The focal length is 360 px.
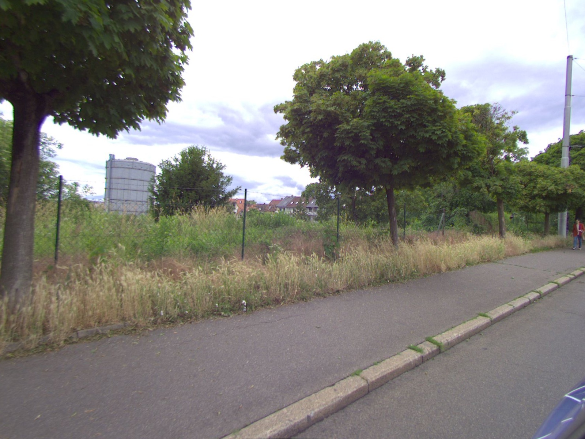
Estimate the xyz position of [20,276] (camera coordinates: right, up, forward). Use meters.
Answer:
(-2.75, -0.55, 3.61)

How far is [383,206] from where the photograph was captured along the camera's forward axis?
23134 mm

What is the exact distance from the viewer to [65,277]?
4.38 metres

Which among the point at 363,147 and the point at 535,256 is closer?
the point at 363,147

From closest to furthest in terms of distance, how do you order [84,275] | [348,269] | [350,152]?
[84,275] < [348,269] < [350,152]

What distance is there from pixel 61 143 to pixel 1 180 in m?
2.63

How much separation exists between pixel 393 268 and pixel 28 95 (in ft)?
22.3

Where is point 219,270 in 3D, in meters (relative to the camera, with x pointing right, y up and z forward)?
(-1.24, -0.84, 6.17)

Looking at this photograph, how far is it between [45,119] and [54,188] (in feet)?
40.0

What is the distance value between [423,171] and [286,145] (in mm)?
3606

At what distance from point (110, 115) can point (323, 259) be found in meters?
4.28

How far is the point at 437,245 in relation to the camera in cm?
969

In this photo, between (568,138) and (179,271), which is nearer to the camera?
(179,271)

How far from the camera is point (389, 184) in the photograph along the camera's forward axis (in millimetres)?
8401

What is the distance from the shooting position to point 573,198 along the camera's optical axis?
1899 cm

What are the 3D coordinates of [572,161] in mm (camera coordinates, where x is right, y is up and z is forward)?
(16749, 3358, 22097)

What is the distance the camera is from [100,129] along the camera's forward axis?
364 cm

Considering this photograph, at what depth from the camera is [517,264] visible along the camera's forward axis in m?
11.1

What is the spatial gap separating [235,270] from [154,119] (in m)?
2.66

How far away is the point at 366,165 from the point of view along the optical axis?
7.56 metres

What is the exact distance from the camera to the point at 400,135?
7140 millimetres

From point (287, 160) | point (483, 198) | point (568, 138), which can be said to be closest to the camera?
point (287, 160)

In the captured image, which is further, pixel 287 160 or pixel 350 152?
pixel 287 160
